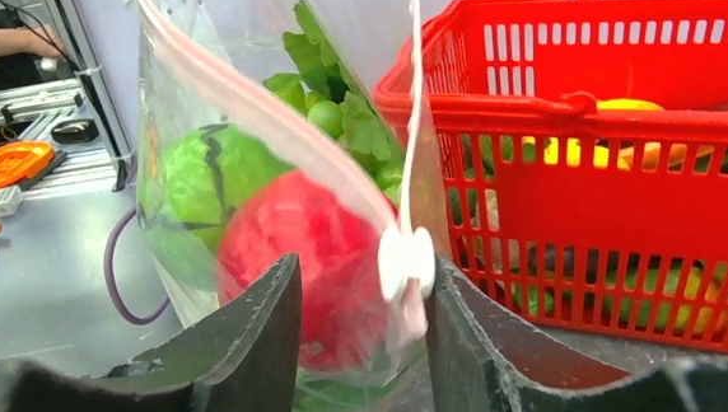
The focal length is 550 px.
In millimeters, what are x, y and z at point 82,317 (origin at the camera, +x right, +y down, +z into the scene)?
(-310, 123, 607)

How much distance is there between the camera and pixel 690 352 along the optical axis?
0.467 meters

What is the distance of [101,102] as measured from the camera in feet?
2.735

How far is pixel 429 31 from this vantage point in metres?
0.543

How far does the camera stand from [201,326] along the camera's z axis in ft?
0.303

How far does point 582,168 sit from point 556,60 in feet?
0.931

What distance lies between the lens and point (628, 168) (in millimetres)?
378

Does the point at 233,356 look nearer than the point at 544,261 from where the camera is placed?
Yes

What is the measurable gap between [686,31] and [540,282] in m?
0.337

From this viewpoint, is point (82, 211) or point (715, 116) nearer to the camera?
point (715, 116)

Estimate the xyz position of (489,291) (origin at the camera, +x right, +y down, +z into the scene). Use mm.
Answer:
(113, 78, 497)

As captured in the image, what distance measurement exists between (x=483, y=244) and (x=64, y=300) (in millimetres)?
485

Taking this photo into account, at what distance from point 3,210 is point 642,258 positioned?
851 millimetres

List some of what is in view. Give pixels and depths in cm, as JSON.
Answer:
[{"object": "white slider", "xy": [406, 262], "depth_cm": 13.7}]

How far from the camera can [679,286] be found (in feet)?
1.394

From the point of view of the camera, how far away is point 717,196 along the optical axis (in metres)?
0.365

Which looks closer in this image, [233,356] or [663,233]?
[233,356]

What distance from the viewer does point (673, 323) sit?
1.483 ft
